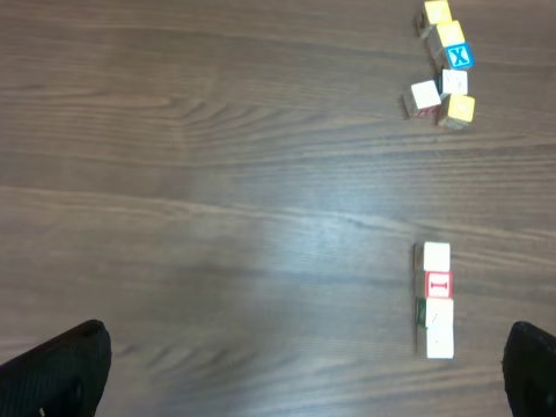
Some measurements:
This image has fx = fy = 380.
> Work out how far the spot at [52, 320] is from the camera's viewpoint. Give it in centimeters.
Around 41.5 centimeters.
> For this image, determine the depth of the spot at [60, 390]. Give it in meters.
Around 0.077 meters.
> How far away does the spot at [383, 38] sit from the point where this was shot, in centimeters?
Around 47.3 centimeters.
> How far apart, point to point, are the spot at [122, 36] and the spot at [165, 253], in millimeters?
Around 267 millimeters.
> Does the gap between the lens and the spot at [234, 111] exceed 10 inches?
Yes.
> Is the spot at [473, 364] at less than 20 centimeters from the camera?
No.
